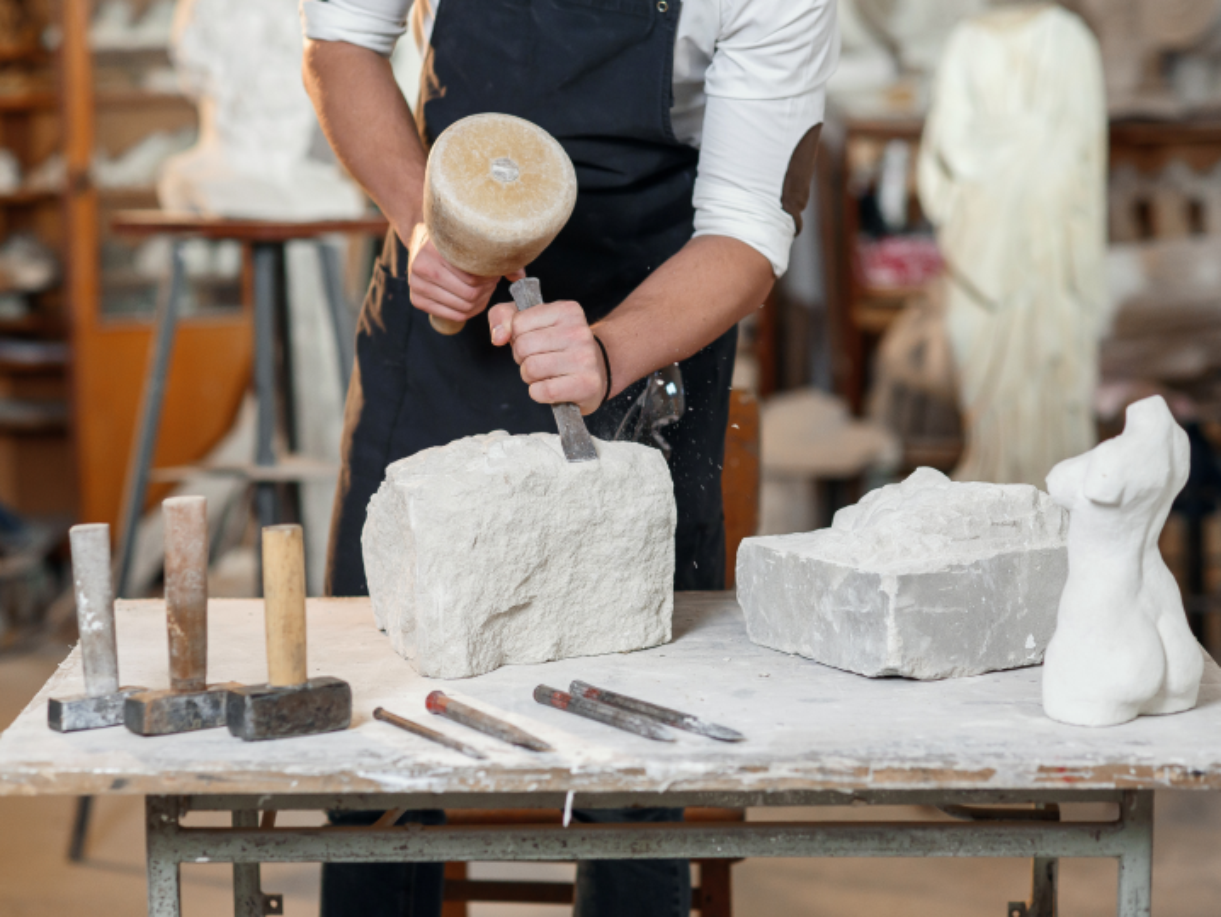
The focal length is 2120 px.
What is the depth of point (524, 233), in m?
2.442
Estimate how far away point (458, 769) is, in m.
2.076
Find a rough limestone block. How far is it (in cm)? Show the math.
Pixel: (915, 580)
Opposite edges: (742, 601), (1065, 560)
Span in pixels = sqrt((1065 - 742)^2 + (601 - 560)^2) = 326 px
Physical span: about 36.9 cm
Depth = focal length * physical span / span in pixels = 2120 * 36.9 / 326 = 240.0 cm
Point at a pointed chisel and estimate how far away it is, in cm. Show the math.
Pixel: (655, 713)
Opposite edges: (568, 686), (743, 740)
Span in pixels = sqrt((743 - 568)^2 + (740 - 686)^2) = 183 px
Physical span: about 18.9 cm
Depth = focal length * physical span / span in pixels = 2120 * 18.9 / 183 = 219.0 cm
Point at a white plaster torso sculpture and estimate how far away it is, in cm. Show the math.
Pixel: (1121, 580)
Opposite edges: (1111, 723), (1135, 404)
Span in pixels = sqrt((1135 - 1111)^2 + (723 - 404)^2) = 320 px
Physical span: about 33.4 cm
Depth = focal length * physical span / span in pixels = 2120 * 33.4 / 320 = 221.3 cm
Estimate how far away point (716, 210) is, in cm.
274.4
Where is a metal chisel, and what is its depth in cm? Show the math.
Pixel: (562, 410)
Opposite edges: (521, 279), (584, 460)
Span in pixels = sqrt((584 - 521)^2 + (460 - 279)^2) = 192 px
Physical span: about 22.4 cm
Depth = focal length * physical span / span in pixels = 2120 * 22.4 / 192 = 247.3 cm
